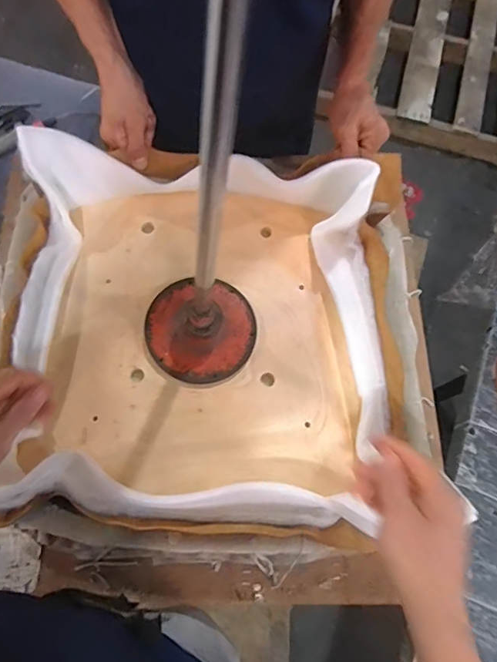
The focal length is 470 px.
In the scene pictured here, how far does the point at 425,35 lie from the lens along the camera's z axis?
2.23 m

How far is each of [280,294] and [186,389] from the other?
0.612 feet

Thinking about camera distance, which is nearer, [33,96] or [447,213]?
[33,96]

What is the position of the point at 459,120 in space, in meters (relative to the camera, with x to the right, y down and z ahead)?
(0.861, -0.864, 2.101)

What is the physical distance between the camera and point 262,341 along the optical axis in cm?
63.0

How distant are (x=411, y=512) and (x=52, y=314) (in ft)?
1.57

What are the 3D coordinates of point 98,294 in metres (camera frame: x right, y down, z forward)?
(-0.208, -0.050, 0.632)

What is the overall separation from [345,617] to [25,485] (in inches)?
51.34

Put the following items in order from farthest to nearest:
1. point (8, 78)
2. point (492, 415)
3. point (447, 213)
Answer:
point (447, 213)
point (8, 78)
point (492, 415)

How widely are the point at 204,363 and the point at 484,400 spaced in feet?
2.24

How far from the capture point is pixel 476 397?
1.01 m

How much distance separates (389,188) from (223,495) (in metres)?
0.45

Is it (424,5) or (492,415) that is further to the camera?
(424,5)

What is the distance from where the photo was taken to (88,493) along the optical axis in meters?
0.51

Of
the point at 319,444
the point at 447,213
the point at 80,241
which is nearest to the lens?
the point at 319,444

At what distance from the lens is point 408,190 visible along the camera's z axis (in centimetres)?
210.7

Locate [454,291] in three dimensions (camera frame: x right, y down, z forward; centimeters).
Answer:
(49.7, -9.3, 122.2)

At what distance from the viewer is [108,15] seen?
61.3cm

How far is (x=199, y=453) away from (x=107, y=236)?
337 millimetres

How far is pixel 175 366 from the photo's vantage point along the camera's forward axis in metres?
0.59

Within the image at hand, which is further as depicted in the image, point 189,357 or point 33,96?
point 33,96

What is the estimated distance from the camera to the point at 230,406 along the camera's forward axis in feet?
1.95

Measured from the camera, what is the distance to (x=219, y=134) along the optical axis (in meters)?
0.29
